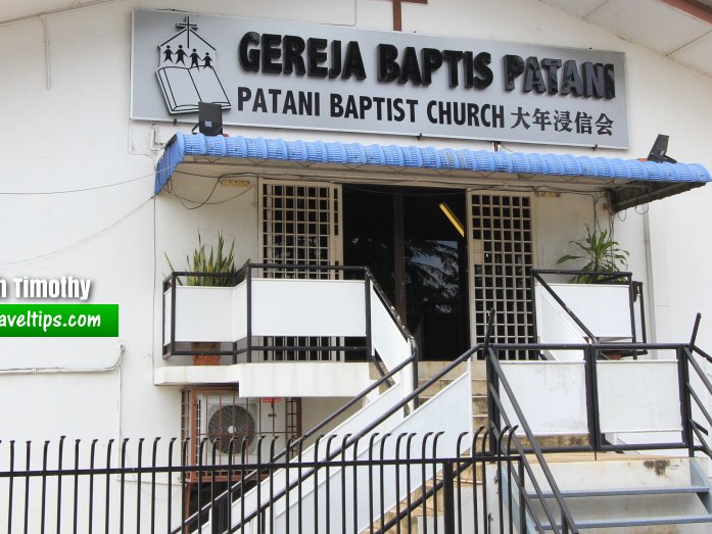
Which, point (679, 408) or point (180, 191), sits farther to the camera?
point (180, 191)

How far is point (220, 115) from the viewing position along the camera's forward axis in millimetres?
12729

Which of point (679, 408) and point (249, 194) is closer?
point (679, 408)

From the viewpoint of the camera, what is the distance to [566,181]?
14.3 meters

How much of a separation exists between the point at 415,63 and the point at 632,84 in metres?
3.28

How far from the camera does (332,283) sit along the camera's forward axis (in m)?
12.7

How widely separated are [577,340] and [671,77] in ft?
15.2

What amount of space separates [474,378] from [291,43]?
4.82 metres

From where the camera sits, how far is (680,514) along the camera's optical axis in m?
10.2

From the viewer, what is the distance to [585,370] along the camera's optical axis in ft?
33.9

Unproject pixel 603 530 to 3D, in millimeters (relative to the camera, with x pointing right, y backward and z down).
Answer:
(2222, -10022, 2365)

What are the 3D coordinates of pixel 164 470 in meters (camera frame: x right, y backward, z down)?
(-1.49, -8.68, 1.59)

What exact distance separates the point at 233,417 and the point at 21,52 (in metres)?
5.07

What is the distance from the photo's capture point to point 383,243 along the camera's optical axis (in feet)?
49.1

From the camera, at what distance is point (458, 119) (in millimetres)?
14410

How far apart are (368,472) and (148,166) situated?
5499mm

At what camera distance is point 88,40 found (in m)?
13.3

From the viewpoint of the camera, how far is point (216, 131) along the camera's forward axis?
1268cm

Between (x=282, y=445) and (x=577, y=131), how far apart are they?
5771 millimetres

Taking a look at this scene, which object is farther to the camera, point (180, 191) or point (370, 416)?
point (180, 191)

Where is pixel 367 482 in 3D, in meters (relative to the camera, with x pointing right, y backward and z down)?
(0.10, -9.97, 1.93)
